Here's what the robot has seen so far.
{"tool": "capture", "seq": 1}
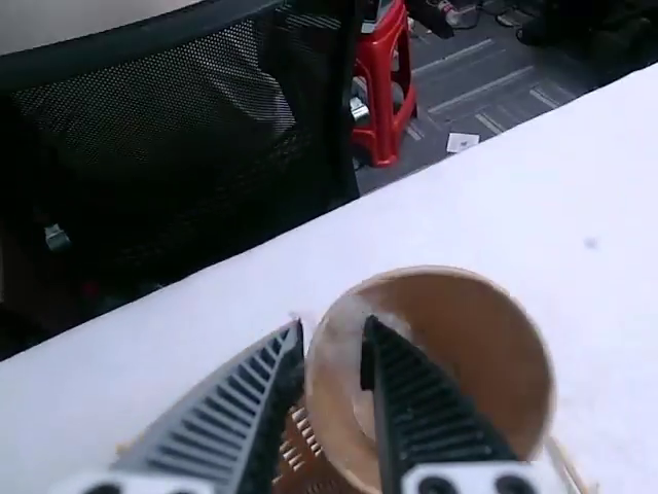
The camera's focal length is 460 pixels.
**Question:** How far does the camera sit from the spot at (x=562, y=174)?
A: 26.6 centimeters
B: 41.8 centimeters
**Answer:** B

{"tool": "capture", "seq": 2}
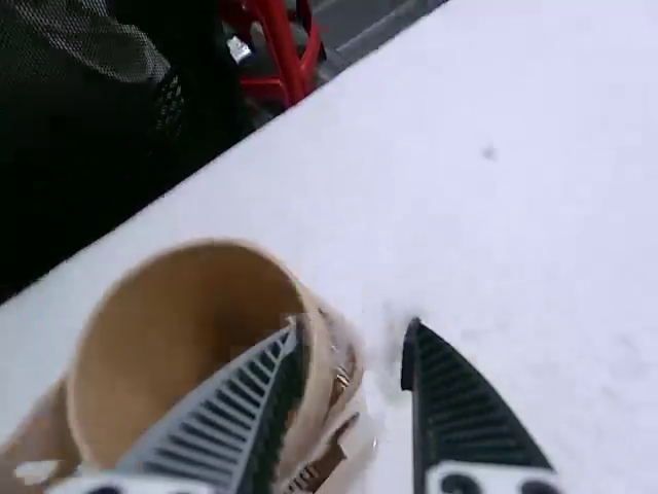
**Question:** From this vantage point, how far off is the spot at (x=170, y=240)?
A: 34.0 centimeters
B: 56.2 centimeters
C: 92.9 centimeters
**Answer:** A

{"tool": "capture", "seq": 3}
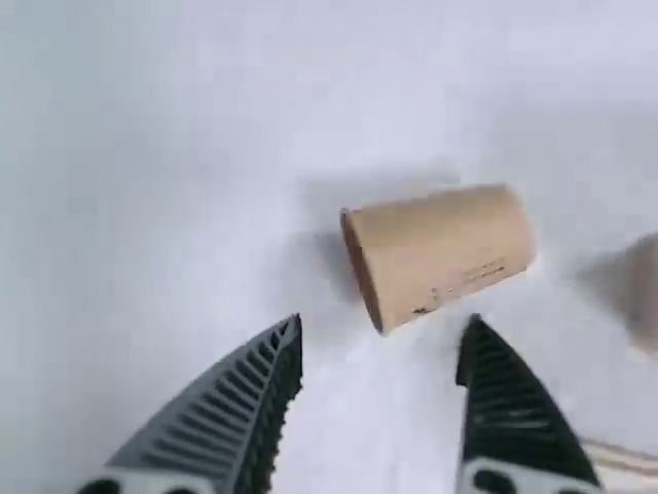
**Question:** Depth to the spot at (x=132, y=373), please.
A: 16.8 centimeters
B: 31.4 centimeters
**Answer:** B

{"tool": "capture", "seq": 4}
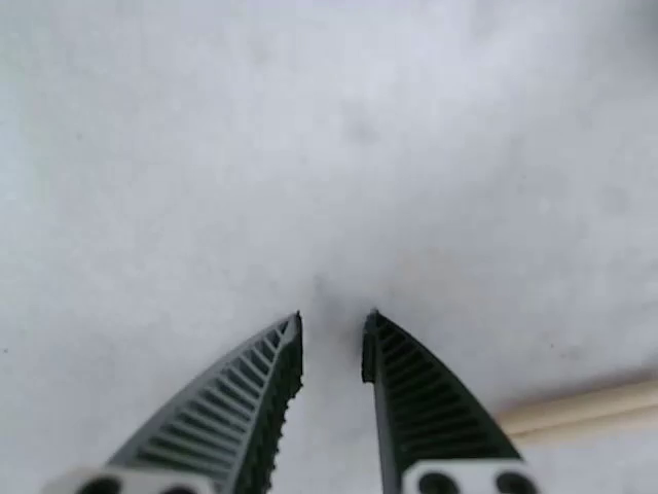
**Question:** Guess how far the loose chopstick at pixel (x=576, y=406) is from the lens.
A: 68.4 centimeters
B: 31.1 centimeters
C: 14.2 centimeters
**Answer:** C

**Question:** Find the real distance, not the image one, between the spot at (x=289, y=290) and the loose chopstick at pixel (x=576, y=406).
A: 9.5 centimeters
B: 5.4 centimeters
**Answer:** A

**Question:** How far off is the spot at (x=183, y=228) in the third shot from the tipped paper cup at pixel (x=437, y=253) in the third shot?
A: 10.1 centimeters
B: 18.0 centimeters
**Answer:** B

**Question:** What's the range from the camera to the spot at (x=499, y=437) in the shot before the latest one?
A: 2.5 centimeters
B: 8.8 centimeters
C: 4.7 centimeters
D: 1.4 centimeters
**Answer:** B

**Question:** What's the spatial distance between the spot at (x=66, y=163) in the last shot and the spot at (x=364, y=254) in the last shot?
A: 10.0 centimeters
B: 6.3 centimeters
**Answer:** A

